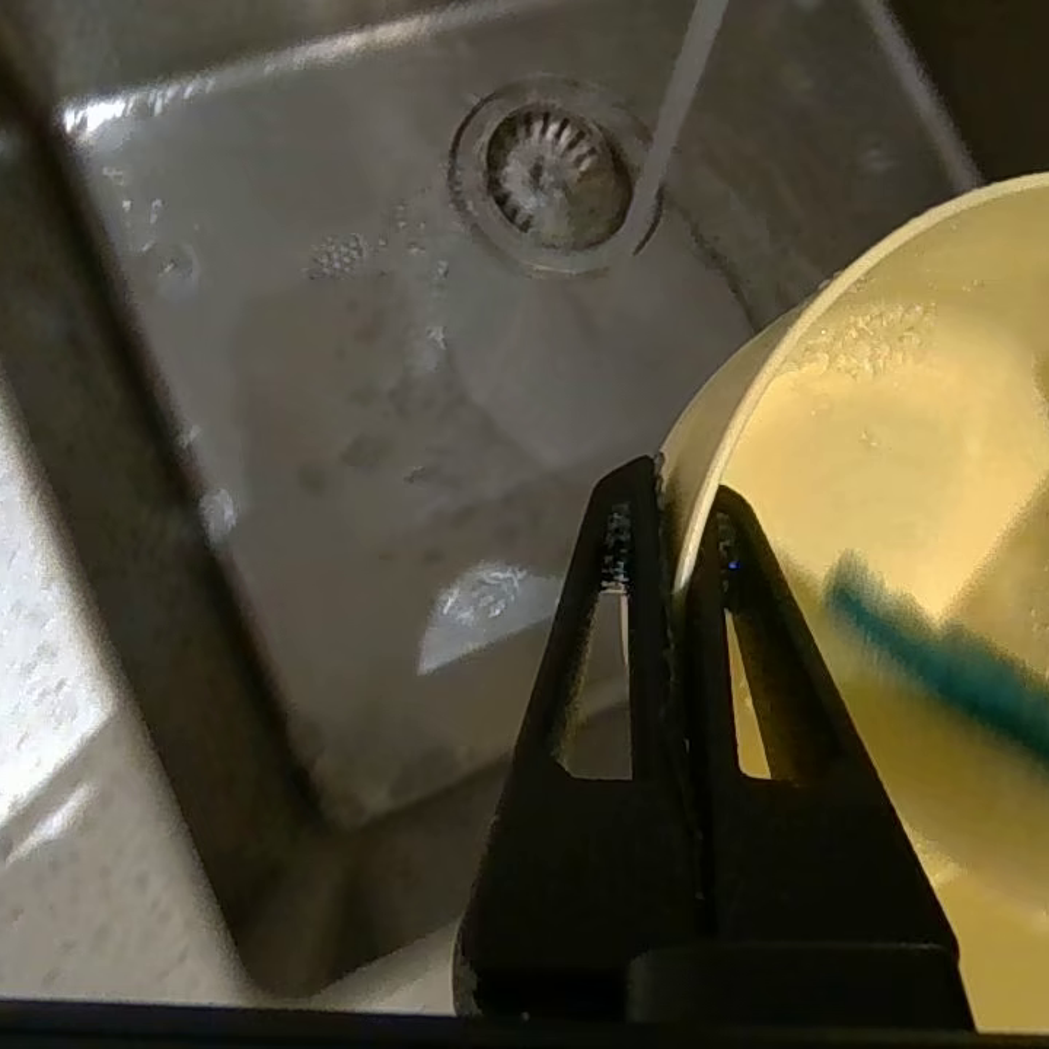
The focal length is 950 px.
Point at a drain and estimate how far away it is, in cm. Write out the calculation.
Location: (548, 143)
Edges: (452, 187), (636, 168)
Size in the image = sqrt((636 - 452)^2 + (187 - 168)^2) = 185 px
Actual size: about 10.5 cm
Distance from the camera = focal length * actual size / size in the image = 950 * 10.5 / 185 = 53.9 cm
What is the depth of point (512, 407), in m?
0.490
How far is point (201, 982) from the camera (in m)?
0.217
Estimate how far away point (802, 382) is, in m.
0.160
